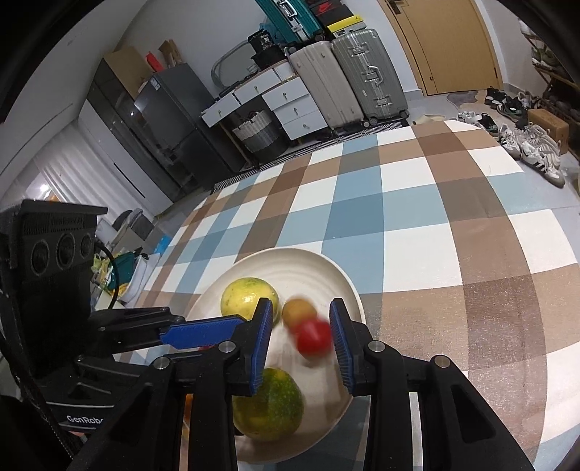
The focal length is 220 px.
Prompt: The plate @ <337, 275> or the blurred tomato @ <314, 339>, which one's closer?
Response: The blurred tomato, by the look of it.

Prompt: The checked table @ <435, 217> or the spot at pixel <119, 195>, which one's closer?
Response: the checked table @ <435, 217>

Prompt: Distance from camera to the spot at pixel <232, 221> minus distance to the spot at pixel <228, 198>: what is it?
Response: Estimated -9.9 centimetres.

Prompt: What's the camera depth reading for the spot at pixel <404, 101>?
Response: I'd say 131.9 centimetres.

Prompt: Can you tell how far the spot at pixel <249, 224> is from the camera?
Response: 35.7 centimetres.

